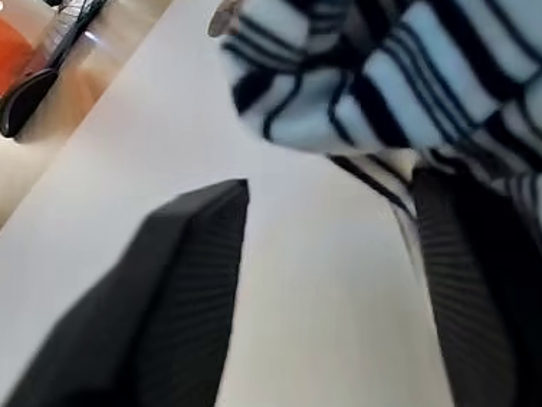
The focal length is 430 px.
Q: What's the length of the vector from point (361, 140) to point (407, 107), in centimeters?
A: about 0.9 cm
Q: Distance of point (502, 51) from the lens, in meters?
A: about 0.054 m
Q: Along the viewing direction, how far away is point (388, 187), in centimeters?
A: about 9.9 cm
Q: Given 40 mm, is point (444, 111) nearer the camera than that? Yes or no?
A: no
